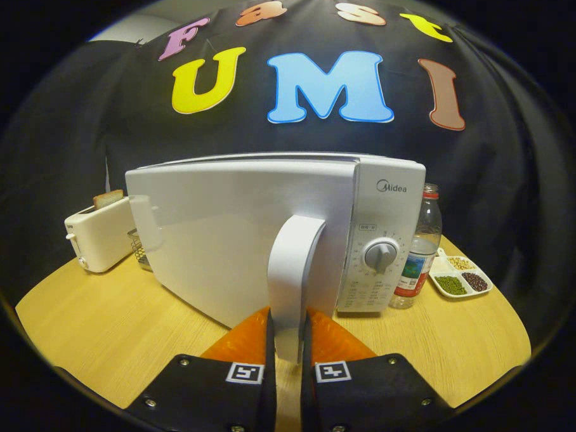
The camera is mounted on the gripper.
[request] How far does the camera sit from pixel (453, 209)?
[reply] About 48.3 cm.
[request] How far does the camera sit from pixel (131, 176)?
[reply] About 21.4 cm.
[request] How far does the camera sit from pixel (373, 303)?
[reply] About 24.4 cm.
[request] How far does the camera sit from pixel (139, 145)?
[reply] About 63.3 cm.
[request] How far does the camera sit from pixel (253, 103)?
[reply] About 53.5 cm.
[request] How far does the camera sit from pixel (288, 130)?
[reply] About 54.1 cm.
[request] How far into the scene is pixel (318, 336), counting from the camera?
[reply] About 9.1 cm.
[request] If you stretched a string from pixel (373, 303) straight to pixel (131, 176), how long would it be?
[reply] About 38.4 cm.
